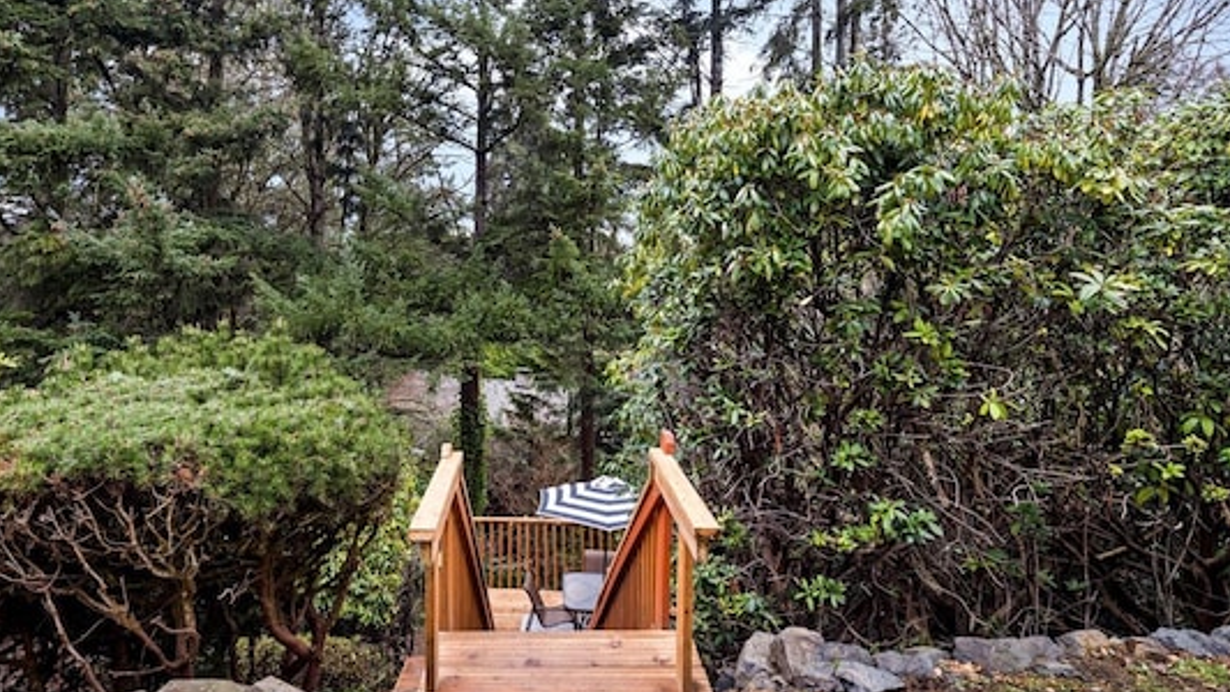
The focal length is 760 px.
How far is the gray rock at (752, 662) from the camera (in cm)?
365.2
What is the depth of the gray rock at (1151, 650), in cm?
362.8
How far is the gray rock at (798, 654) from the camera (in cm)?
361.3
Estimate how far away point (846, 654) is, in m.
3.606
